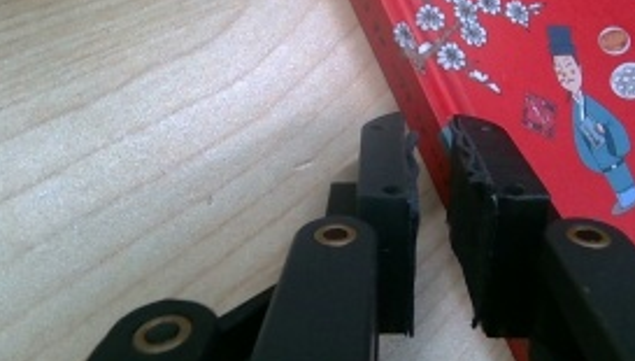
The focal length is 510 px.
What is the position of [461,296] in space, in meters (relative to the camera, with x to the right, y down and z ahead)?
(0.032, 0.026, 0.111)

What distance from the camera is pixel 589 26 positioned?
0.399 ft

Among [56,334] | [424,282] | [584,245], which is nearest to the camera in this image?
[584,245]

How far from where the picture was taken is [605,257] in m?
0.06

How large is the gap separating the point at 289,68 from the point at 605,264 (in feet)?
0.24

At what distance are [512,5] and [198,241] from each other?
0.09 meters

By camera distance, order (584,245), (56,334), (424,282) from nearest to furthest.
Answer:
(584,245)
(56,334)
(424,282)

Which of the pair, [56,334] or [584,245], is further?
[56,334]

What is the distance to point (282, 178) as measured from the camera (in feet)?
0.34

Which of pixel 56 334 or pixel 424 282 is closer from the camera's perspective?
pixel 56 334

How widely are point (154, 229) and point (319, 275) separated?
0.04 meters

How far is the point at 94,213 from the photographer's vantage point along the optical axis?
94 mm

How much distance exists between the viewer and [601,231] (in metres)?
0.07

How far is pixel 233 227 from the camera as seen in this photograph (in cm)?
10.0

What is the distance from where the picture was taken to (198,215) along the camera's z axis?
9.9cm

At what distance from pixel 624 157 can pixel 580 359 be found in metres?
0.07

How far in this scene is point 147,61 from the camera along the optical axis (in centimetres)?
10.3

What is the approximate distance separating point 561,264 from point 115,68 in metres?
0.09

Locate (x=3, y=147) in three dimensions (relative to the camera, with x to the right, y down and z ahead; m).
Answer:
(-0.053, -0.006, 0.093)

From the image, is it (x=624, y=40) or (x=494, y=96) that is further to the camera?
(x=624, y=40)

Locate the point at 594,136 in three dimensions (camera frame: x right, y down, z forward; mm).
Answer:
(63, -10, 108)

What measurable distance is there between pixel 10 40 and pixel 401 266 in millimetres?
80

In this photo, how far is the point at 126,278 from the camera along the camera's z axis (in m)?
0.09
